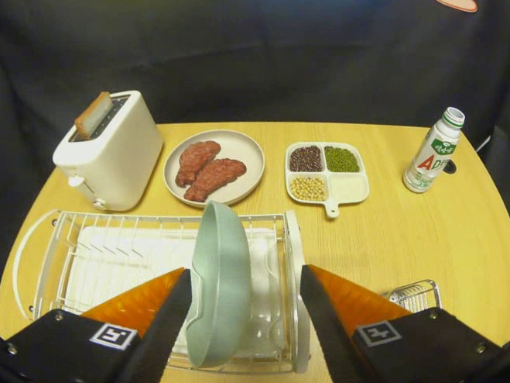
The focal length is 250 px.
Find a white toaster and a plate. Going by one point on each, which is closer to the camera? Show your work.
White toaster: at (106, 162), depth ≈ 35.6 cm
Plate: at (240, 148), depth ≈ 52.5 cm
Depths: 35.6 < 52.5
Answer: white toaster
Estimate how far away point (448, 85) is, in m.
0.528
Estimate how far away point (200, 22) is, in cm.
46.8
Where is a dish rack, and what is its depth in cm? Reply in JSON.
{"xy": [109, 251], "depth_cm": 36.4}
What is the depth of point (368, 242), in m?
0.365
